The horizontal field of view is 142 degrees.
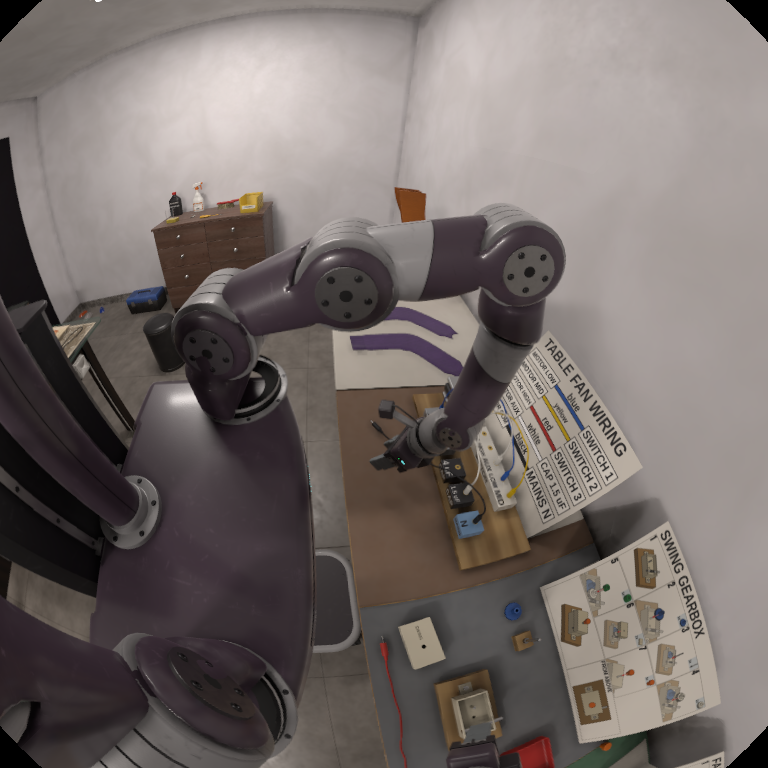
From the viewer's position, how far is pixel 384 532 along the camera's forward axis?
58.9 centimetres

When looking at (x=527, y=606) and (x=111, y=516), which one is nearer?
(x=111, y=516)

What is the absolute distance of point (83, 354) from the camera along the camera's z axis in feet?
3.432

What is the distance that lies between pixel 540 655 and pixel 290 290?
75.5 cm

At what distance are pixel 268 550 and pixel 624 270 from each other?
0.797 meters

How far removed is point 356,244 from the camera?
23.2cm

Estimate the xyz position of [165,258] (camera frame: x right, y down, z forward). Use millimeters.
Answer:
(-1839, -1056, 2008)

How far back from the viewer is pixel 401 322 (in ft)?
3.721

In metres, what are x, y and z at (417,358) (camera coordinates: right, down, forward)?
(0.108, -0.082, 0.994)

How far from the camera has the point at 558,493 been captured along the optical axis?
566mm

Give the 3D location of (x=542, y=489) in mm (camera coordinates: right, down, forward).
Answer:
(353, 235, 602)

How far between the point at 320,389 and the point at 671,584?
1911 millimetres

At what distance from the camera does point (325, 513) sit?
137.4 centimetres

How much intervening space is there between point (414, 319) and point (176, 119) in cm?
274.1

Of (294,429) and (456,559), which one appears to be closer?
(294,429)

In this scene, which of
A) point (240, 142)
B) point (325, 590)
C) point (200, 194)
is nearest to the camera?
point (325, 590)

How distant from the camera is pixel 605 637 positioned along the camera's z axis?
336 millimetres

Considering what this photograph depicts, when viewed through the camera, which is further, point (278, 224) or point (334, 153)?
point (278, 224)

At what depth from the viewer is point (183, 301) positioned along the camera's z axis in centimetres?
233.2

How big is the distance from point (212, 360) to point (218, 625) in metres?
0.262

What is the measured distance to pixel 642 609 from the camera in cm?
30.9

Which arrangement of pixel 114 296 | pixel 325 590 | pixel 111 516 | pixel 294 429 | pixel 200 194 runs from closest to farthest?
pixel 111 516
pixel 294 429
pixel 325 590
pixel 200 194
pixel 114 296

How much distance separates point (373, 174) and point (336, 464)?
2.362 metres
